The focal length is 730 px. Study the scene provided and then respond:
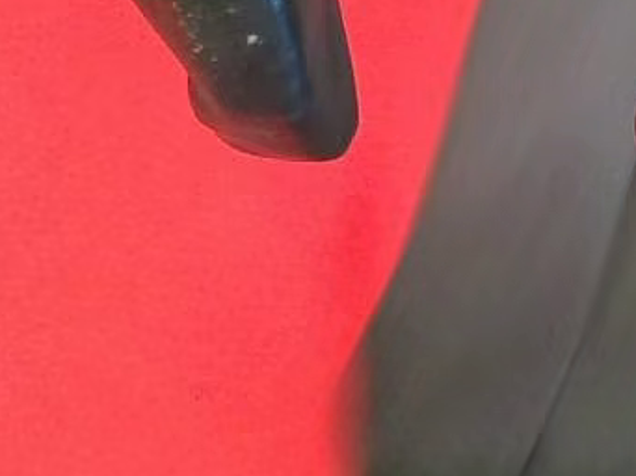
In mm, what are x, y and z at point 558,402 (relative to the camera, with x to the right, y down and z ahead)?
(169, 116, 507)

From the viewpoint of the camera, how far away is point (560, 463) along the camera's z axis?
558mm

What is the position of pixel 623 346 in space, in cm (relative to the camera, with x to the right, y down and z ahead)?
(19.9, 7.2, 46.2)

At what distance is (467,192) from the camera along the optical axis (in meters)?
0.380

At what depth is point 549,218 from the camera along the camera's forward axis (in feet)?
1.300

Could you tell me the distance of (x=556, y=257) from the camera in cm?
41.4

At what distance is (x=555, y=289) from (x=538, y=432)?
0.496 feet

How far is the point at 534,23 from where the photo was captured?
0.330 metres

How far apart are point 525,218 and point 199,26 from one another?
1.165ft

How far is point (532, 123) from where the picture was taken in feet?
1.177

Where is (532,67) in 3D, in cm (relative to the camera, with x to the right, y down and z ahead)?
(10.4, -8.3, 34.1)

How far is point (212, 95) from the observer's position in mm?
72

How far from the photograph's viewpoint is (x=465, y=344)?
46.0cm

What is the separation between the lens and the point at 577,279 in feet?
1.402

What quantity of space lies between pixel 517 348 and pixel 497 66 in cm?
20.3
